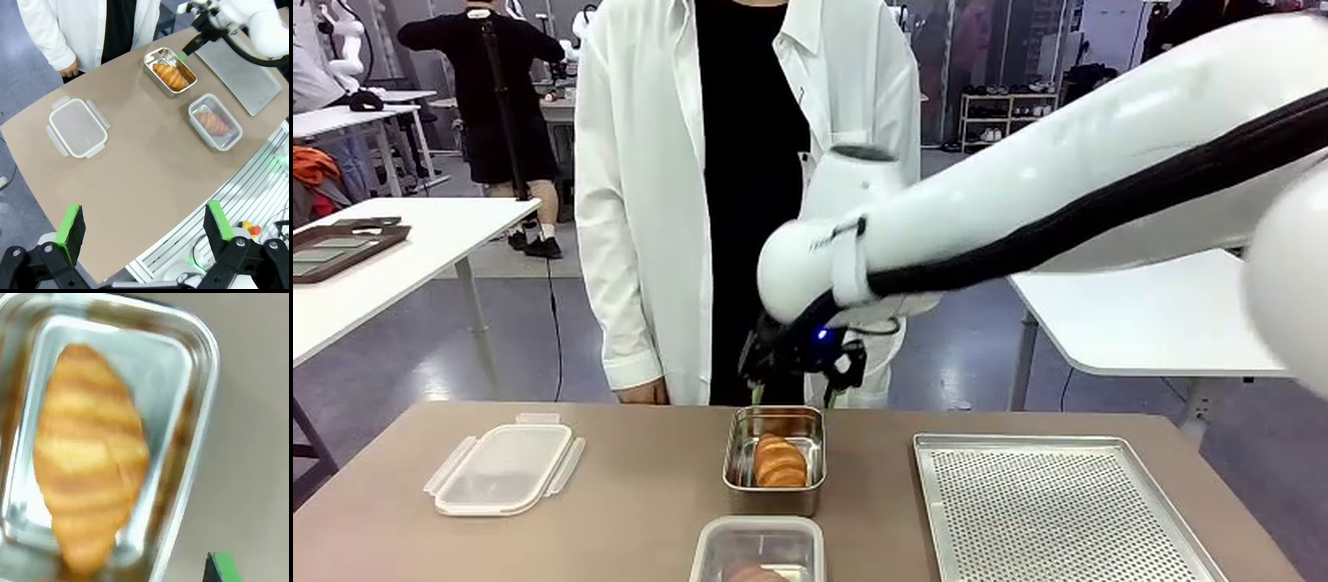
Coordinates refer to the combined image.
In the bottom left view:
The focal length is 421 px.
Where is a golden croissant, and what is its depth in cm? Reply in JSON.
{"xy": [89, 454], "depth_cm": 23.1}
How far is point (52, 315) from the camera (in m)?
0.257
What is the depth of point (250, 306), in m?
0.244
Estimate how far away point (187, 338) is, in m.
0.234
